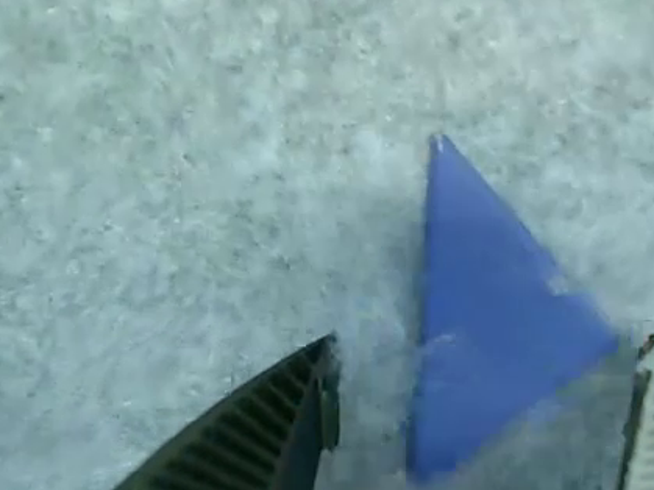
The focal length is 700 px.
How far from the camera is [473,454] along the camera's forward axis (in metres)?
0.133

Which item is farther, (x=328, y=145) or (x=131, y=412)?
(x=131, y=412)

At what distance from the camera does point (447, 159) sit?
10.9 centimetres

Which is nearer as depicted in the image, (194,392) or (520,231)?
(520,231)

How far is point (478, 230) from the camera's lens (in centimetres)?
11.0

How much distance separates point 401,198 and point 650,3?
4.9 centimetres

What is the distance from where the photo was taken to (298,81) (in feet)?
0.375

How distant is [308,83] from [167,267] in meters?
0.041

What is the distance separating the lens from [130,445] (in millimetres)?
140

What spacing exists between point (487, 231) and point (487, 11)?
34 millimetres

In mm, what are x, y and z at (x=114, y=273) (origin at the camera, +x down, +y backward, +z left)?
(5, -128, 37)

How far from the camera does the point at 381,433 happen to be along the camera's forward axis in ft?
0.437

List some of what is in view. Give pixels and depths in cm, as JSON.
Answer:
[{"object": "dark blue triangle", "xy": [490, 305], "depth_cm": 11.3}]

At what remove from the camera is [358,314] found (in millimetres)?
126

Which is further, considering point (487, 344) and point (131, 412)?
point (131, 412)

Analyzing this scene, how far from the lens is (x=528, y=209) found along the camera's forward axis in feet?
0.381

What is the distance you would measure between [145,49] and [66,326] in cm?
5.3

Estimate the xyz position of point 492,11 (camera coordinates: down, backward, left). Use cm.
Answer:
(-3.6, -10.8, -2.6)
